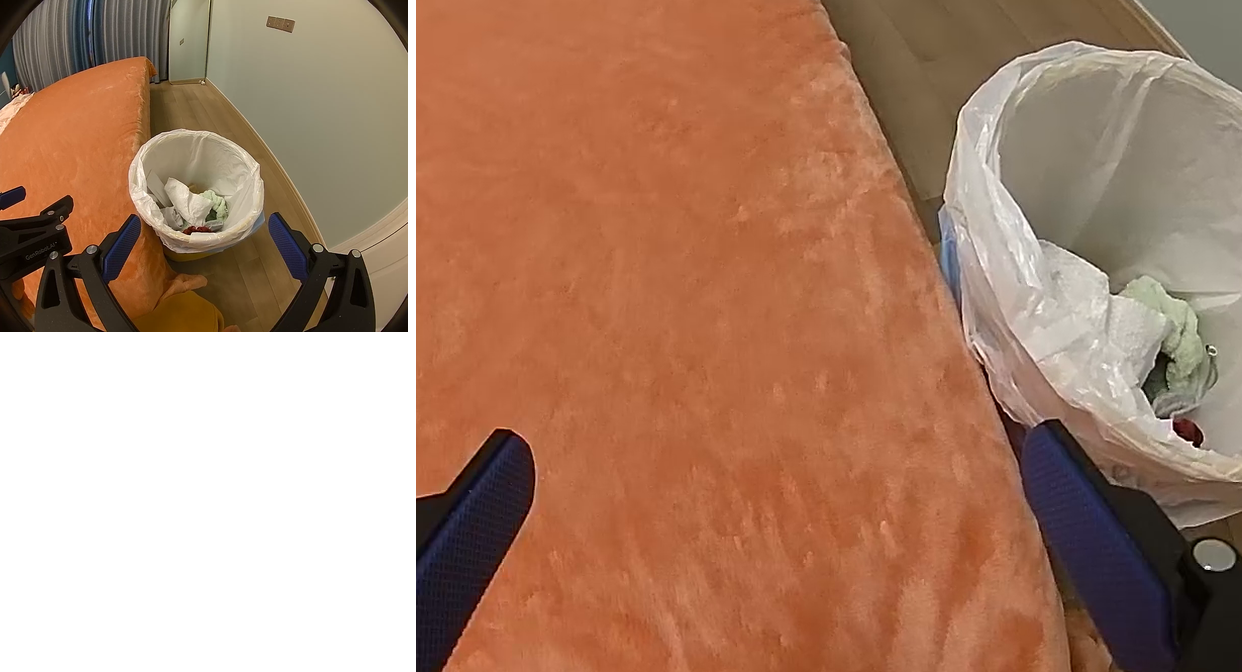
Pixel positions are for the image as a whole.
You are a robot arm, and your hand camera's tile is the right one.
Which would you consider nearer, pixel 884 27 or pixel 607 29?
pixel 607 29

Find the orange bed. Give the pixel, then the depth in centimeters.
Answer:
(468, 200), 32.0 centimeters

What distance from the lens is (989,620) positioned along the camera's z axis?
22.3 centimetres

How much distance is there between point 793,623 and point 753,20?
361 millimetres

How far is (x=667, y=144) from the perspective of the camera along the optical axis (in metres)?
0.33

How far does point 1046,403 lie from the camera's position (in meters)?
0.24

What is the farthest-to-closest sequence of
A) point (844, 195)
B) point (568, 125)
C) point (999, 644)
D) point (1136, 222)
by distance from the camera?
point (1136, 222) → point (568, 125) → point (844, 195) → point (999, 644)

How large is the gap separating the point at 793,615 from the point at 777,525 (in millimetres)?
37

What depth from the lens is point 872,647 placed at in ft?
0.71

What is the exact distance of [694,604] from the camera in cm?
22.4

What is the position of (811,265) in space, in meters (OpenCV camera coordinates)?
(-0.008, -0.033, 0.293)

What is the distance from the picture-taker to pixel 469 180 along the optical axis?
326 mm

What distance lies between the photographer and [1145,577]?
0.235 feet

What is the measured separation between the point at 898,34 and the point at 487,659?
1.16 meters

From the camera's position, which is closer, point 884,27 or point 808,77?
point 808,77

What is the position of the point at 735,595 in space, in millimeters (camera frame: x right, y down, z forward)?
(-34, 102, 226)

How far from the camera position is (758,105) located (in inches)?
13.43

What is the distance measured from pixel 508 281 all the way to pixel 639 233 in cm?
7.6
